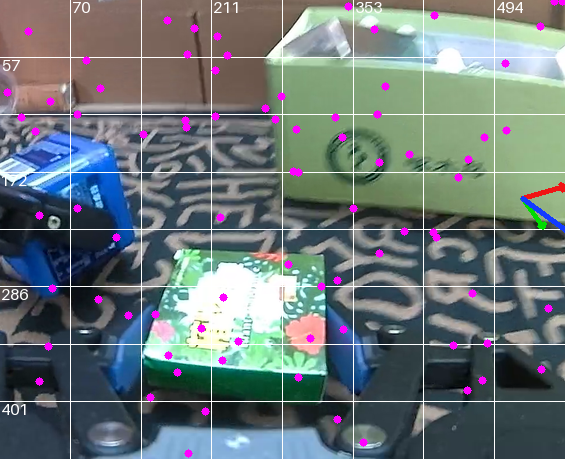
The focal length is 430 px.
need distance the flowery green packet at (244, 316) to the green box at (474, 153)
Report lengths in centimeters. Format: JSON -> {"value_cm": 15.0}
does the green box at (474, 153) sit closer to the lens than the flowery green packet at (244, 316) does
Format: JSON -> {"value": false}
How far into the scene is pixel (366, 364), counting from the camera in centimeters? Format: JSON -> {"value_cm": 9.4}
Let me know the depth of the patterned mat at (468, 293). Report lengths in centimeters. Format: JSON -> {"value_cm": 19.2}
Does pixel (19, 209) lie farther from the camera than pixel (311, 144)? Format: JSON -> {"value": false}
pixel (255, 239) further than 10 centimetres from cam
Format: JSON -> {"value": true}
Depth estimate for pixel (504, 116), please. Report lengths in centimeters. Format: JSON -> {"value_cm": 18.7}
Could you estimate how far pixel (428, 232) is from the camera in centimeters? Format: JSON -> {"value_cm": 22.9}
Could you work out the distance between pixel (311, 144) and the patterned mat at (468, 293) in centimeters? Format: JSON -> {"value_cm": 11.3}
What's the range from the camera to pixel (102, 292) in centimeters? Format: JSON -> {"value_cm": 19.3}
